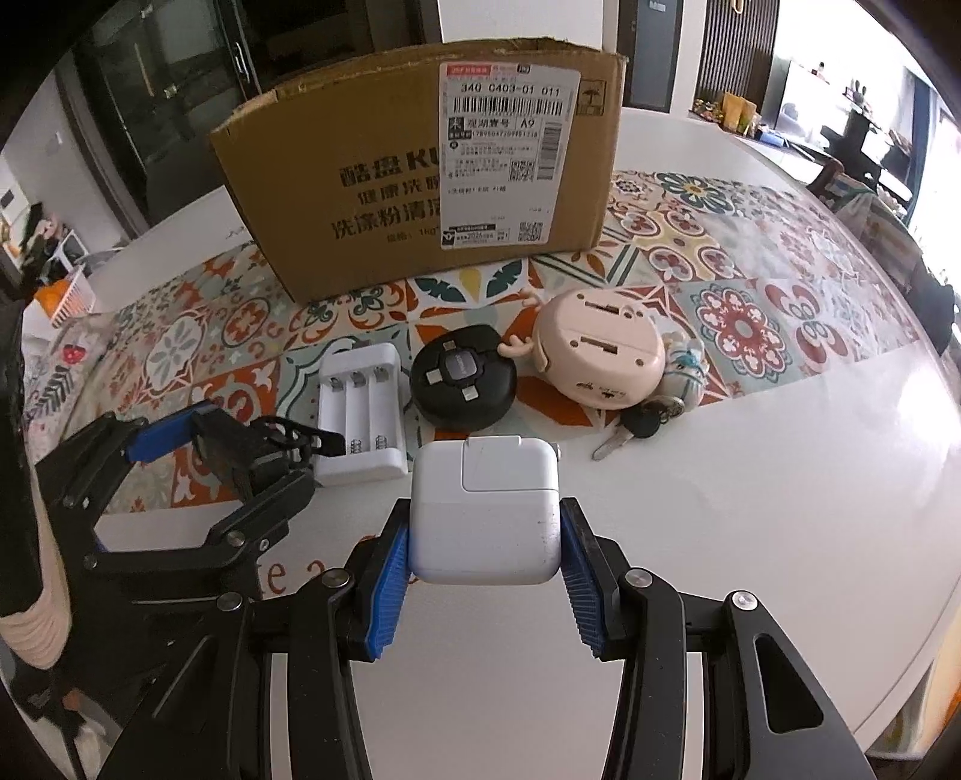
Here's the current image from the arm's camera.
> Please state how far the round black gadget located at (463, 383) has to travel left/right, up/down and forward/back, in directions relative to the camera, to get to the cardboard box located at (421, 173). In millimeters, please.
left 26, up 120, forward 1
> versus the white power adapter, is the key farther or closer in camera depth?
farther
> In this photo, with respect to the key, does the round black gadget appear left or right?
left
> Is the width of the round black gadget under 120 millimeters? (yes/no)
Yes.
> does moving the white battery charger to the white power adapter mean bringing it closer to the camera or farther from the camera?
closer
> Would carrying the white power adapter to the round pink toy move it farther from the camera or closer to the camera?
farther
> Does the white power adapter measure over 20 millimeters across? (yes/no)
Yes.
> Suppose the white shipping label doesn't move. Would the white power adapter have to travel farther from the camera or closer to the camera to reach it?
farther
